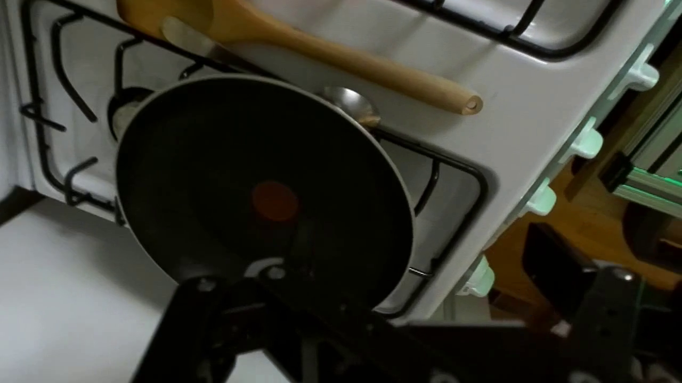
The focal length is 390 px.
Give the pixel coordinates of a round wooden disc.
round wooden disc not visible
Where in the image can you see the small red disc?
(x=274, y=201)
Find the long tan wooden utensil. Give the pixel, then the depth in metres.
(x=373, y=67), 0.307 m
